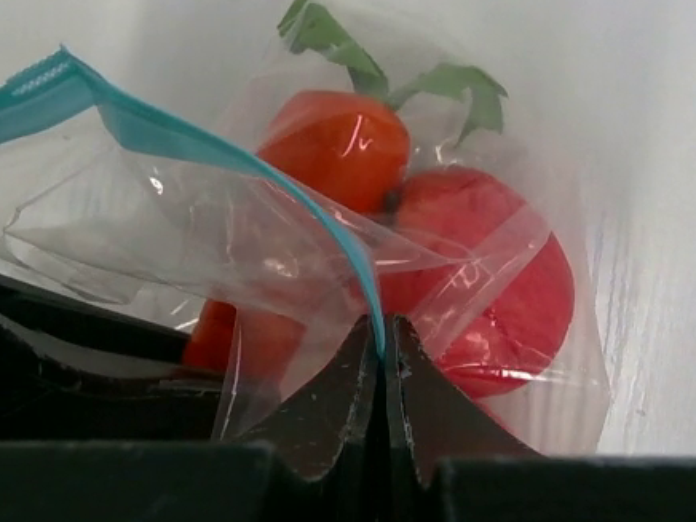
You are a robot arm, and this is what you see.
Checking: how far is the spot at pixel <353, 246> from my camera right now in meters?
roughly 0.142 meters

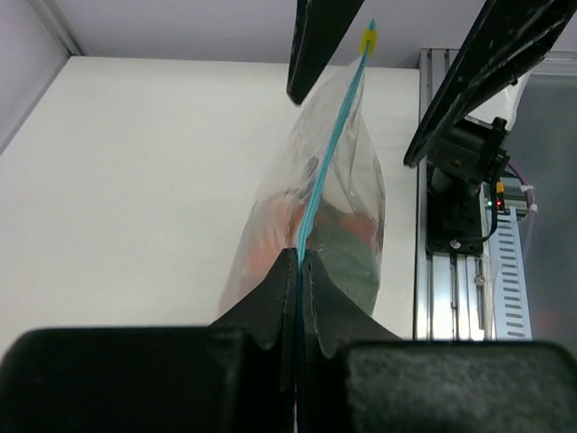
Checking: how far is the spot at pixel <95, 104> from my camera right now in meters?
roughly 0.727 meters

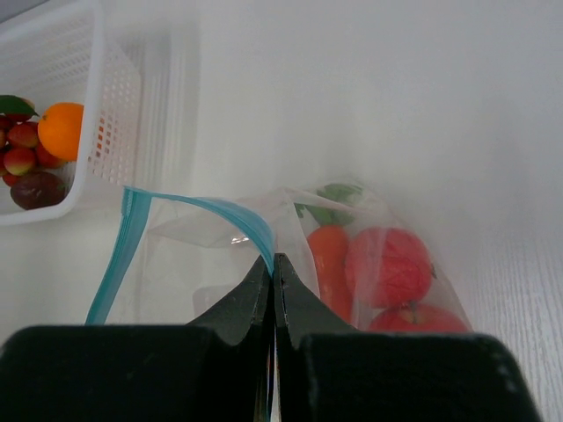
Checking: how far is the spot at pixel <158, 27> from my camera right now in meters?
roughly 0.499 meters

